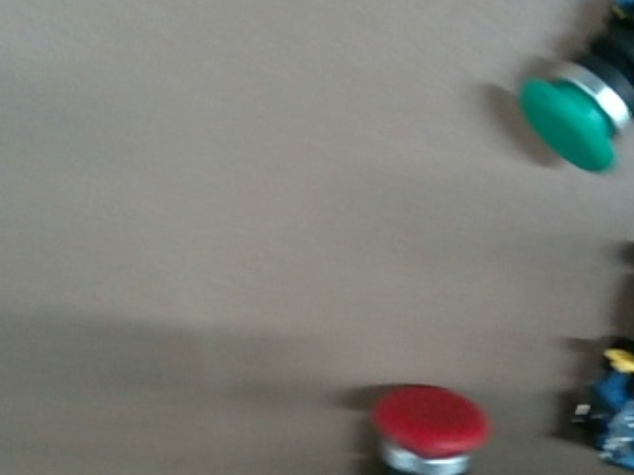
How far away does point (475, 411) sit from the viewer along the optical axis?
0.246 m

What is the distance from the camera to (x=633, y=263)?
255mm

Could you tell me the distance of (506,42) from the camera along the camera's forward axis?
239 millimetres

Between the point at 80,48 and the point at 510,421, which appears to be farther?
the point at 510,421

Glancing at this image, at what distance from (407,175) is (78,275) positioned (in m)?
0.113

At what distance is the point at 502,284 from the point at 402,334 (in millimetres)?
40

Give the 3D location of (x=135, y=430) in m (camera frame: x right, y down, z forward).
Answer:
(-0.062, 0.066, 0.258)

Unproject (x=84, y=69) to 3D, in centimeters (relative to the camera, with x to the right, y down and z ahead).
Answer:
(-7.1, -5.2, 23.6)

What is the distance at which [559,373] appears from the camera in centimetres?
26.2

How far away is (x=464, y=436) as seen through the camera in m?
0.232

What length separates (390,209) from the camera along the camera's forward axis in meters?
0.248

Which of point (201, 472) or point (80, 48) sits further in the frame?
point (201, 472)

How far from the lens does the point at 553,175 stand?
0.248 metres

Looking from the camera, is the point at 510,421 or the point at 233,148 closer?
the point at 233,148

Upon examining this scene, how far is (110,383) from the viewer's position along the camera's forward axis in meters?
0.255

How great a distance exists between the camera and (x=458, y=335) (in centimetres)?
25.7

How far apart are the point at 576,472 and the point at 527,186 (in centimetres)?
11.3

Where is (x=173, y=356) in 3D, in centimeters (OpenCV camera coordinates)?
(-4.8, 4.0, 25.4)

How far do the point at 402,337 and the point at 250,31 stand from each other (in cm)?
11.4

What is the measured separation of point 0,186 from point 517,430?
19.5 cm

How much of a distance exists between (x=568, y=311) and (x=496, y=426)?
5.0 cm
